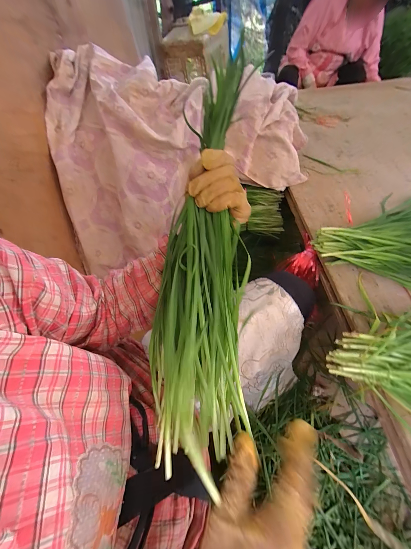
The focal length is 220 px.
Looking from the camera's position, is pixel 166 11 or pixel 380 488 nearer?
pixel 380 488

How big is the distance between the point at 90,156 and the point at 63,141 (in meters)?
0.07

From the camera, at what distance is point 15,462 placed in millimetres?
149

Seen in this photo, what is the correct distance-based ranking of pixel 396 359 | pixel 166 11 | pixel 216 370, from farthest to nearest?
1. pixel 166 11
2. pixel 396 359
3. pixel 216 370

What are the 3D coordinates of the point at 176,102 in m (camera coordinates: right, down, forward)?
(-0.087, -0.506, 0.644)

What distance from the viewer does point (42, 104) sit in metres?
0.60

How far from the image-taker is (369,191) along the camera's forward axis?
58.6cm

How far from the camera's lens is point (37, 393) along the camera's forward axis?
18.6cm

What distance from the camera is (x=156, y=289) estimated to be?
308mm

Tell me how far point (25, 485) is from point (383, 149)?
1.05 m

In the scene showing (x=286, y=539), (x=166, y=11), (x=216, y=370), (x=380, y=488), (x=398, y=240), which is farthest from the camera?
(x=166, y=11)

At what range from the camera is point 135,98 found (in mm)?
630

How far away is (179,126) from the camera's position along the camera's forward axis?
580 mm

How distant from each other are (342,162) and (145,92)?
64.5 centimetres

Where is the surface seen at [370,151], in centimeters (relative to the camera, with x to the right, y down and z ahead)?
(53.7, -40.0, 71.1)

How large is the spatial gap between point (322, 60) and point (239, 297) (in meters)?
1.69

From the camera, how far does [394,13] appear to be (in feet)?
4.67

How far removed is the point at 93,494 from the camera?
179 mm

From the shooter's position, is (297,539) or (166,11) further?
(166,11)

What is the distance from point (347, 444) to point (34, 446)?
2.287 ft

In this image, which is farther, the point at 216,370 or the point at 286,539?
the point at 216,370

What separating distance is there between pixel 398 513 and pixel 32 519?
2.437ft

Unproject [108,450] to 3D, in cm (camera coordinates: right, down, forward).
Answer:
(-9.6, 17.4, 21.7)
